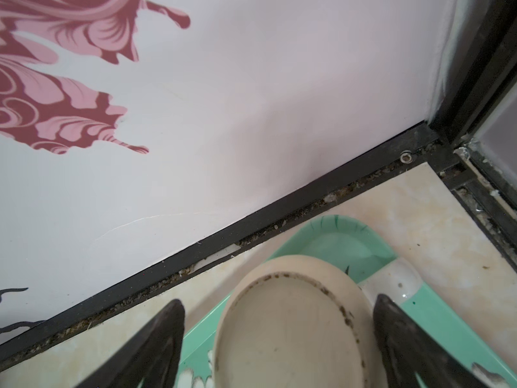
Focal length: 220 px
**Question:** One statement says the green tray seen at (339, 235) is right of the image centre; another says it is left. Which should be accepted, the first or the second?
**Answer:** the first

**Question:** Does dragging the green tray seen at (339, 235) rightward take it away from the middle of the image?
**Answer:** yes

